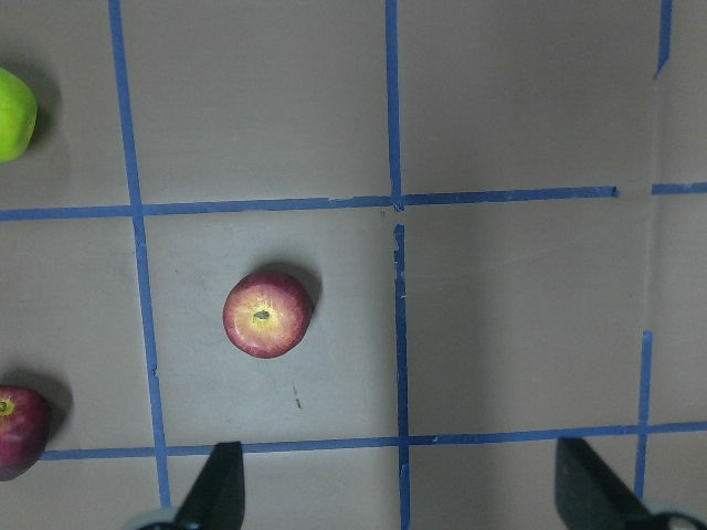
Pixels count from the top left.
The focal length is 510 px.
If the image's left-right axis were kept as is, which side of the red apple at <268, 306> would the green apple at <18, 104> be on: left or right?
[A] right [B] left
[B] left
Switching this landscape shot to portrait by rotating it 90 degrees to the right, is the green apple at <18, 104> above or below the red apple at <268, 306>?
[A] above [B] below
[A] above
